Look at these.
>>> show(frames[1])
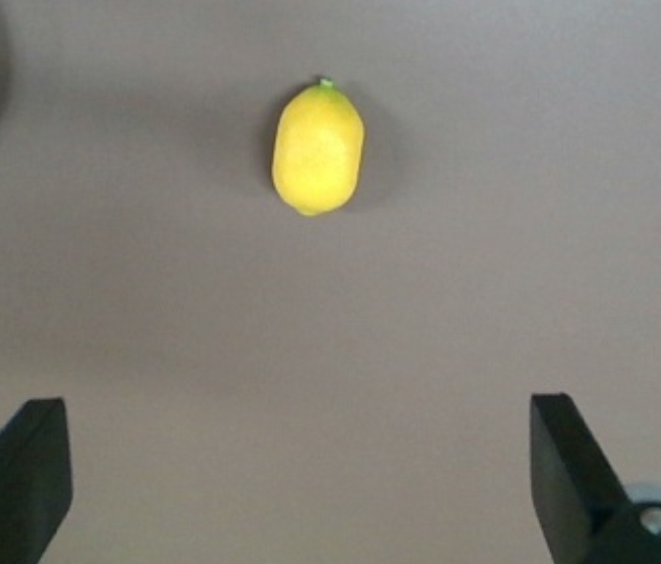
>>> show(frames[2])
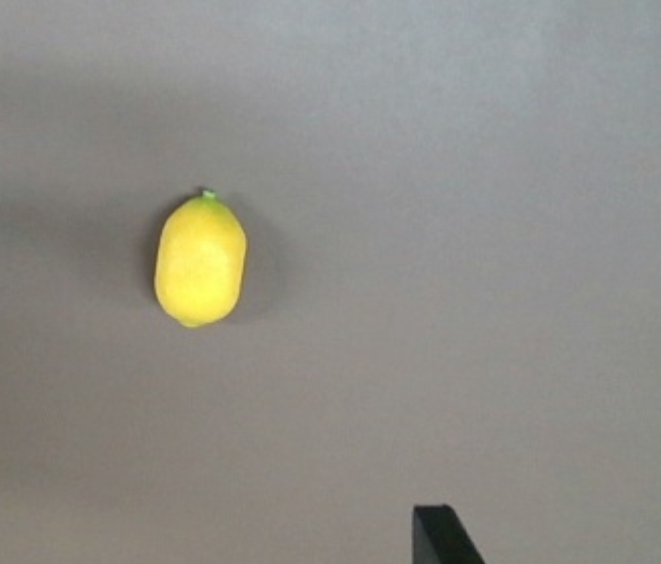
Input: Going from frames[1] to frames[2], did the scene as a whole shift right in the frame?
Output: No
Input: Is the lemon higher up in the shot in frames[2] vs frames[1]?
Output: No
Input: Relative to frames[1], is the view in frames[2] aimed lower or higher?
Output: Higher
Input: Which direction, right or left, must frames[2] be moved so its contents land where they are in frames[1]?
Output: Right
